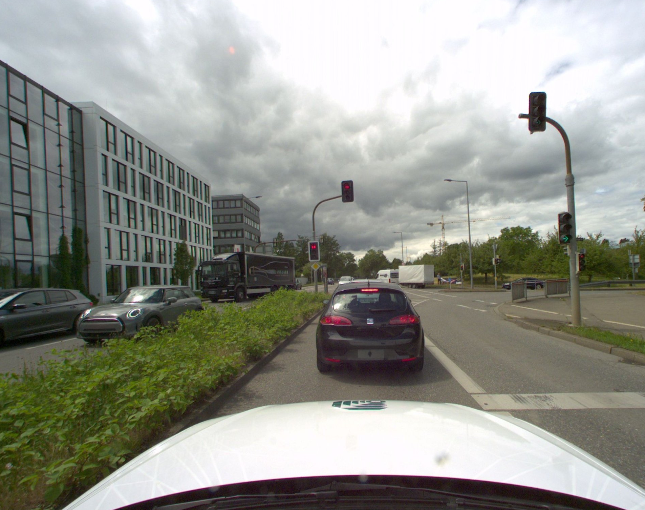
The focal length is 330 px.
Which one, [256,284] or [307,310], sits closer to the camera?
[307,310]

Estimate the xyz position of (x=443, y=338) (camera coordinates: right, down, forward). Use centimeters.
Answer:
(303, 205, 781)

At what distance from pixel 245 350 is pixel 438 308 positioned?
38.8 feet

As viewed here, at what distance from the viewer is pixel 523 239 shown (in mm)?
58687

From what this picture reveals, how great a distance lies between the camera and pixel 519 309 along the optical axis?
12894mm

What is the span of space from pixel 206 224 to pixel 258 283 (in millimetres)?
34616

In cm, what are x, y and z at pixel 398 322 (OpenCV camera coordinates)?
(117, 101, 482)

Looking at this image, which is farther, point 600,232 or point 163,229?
point 600,232

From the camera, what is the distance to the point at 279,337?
7.54 m

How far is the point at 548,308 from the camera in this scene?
13.1 meters

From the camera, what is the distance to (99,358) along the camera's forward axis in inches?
193

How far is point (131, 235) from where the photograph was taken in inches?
1481

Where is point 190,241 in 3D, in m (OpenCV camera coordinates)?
(-18.91, -1.75, 50.55)

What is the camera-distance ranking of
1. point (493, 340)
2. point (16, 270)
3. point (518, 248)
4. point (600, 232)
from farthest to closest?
point (518, 248)
point (600, 232)
point (16, 270)
point (493, 340)

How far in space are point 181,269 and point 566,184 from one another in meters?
35.1

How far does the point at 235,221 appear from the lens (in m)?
76.2

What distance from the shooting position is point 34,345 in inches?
351

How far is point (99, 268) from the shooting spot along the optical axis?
108ft

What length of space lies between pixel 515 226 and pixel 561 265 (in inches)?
989

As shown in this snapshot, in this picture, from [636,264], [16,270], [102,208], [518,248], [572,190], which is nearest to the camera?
[572,190]

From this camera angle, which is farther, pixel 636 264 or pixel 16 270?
pixel 636 264

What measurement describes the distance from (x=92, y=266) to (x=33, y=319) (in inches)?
1074

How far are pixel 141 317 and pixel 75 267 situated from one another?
2839 centimetres
